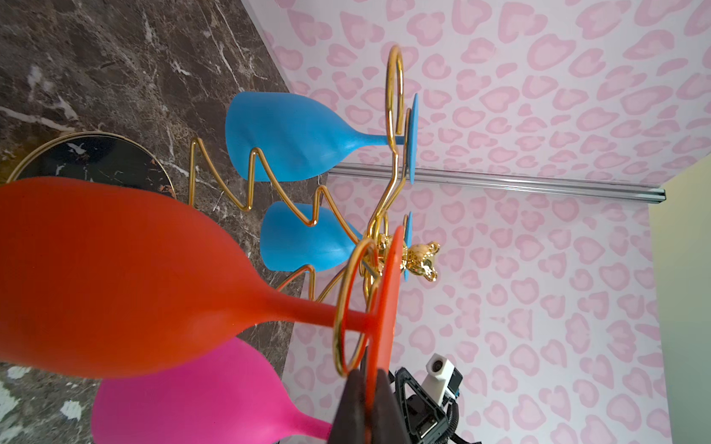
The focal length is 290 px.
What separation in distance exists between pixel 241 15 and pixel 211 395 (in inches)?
20.20

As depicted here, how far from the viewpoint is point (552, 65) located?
0.52 m

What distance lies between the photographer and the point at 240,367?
7.62 inches

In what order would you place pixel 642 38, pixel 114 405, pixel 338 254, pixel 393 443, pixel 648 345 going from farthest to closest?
pixel 648 345 → pixel 642 38 → pixel 338 254 → pixel 114 405 → pixel 393 443

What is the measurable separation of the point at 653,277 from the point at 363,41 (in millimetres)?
917

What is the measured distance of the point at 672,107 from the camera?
54.3 centimetres

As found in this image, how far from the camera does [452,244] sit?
85.5cm

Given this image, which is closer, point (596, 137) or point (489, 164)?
point (596, 137)

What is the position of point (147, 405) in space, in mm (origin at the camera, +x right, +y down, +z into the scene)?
(-125, 103, 176)

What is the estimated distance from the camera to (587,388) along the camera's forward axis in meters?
0.69

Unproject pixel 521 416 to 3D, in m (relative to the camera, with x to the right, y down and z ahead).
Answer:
(0.418, 0.456, 0.704)

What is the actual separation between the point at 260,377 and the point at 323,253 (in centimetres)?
15.0

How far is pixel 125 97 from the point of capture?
0.31 m

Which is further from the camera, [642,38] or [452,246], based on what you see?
[452,246]

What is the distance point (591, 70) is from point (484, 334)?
0.61 meters

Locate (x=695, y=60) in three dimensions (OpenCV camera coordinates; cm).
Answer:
(57.1, -25.3, 46.1)

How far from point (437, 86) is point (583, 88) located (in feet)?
0.92

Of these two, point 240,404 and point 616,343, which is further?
point 616,343

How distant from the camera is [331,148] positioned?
0.869 ft

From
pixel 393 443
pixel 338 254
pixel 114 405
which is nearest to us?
pixel 393 443

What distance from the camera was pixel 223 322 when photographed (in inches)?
4.68

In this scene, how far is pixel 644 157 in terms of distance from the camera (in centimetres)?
67.7

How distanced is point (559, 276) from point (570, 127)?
0.38 metres
